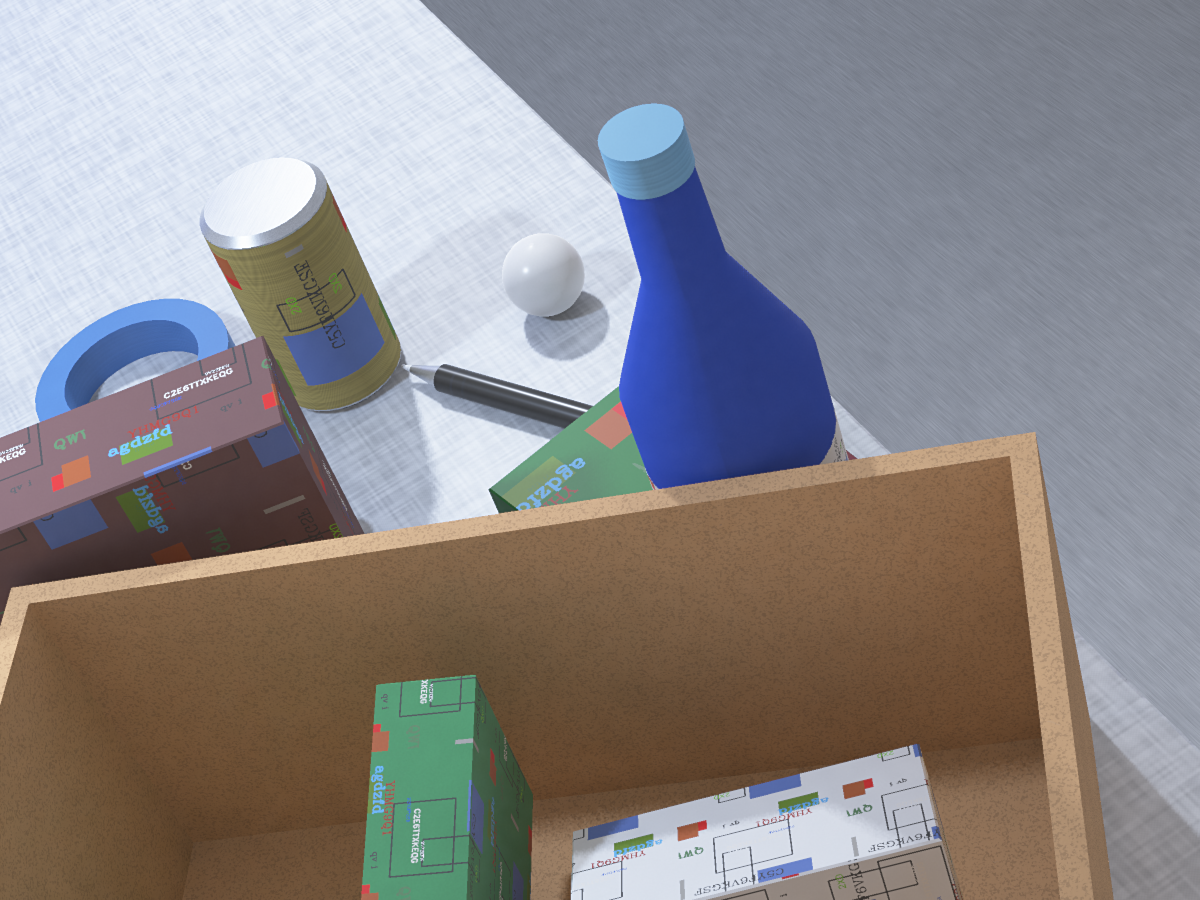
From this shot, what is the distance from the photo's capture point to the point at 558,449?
1006 millimetres

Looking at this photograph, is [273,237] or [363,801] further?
[273,237]

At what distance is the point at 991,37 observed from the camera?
2437 mm

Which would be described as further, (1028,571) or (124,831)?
(124,831)

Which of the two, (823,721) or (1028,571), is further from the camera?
(823,721)

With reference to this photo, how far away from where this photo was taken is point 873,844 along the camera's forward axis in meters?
0.77

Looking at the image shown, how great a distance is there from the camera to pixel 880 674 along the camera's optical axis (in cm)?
89.6

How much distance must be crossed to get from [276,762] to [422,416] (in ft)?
0.84

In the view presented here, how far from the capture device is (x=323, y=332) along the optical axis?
1.14 metres

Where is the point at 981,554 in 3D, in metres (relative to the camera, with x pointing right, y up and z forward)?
(0.141, -0.039, 0.843)

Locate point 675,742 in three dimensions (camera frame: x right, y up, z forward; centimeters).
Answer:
(3.1, -12.0, 93.4)

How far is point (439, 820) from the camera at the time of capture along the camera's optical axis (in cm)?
80.2

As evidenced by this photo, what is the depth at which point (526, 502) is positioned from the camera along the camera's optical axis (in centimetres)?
98.8

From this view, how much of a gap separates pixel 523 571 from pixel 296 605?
3.61 inches

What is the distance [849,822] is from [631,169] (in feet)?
0.78

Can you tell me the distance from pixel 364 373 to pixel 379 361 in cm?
1.1

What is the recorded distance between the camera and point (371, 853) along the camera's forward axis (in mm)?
799
